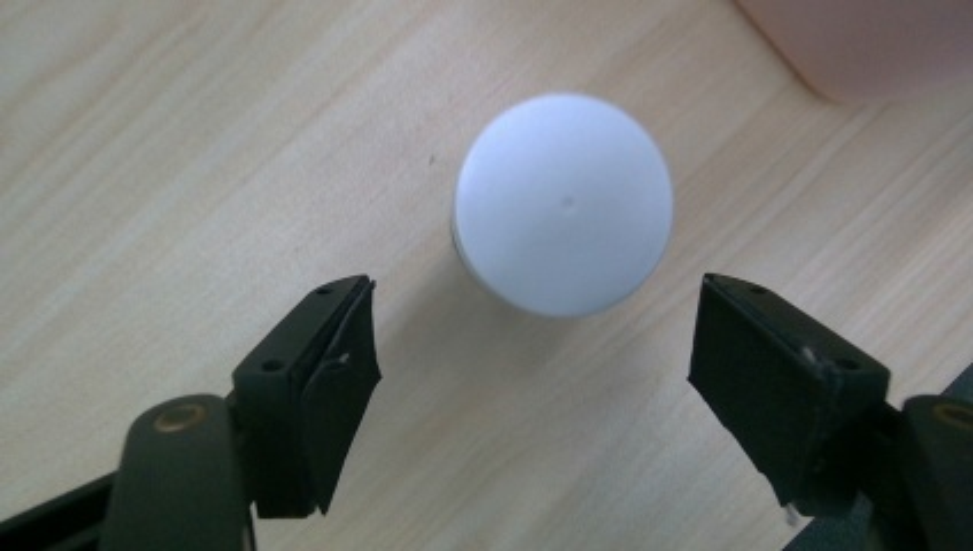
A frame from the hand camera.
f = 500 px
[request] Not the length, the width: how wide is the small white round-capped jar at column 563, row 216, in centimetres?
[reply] Close to 3.9 cm.
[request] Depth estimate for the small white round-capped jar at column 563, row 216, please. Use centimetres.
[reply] Approximately 8.7 cm.
